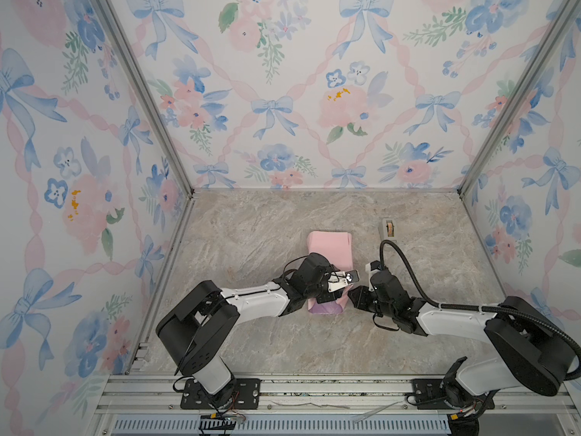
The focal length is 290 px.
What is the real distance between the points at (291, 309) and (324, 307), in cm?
28.1
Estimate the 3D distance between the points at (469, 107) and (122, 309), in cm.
129.1
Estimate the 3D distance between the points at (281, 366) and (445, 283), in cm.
59.6
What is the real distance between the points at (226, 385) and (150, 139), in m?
0.83
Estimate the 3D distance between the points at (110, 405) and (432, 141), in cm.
131.2
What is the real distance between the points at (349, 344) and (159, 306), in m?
0.62
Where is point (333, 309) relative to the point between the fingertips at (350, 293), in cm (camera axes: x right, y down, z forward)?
-5.4, 5.0, -0.4
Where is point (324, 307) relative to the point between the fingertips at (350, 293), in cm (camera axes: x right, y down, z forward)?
-8.3, 4.4, 0.6
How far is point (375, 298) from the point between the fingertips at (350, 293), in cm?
14.0
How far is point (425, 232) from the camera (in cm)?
111.4
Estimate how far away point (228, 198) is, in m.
1.22
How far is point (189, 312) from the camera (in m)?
0.47
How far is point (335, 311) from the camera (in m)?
0.90
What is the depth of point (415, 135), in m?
1.09
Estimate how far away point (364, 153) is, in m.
1.15
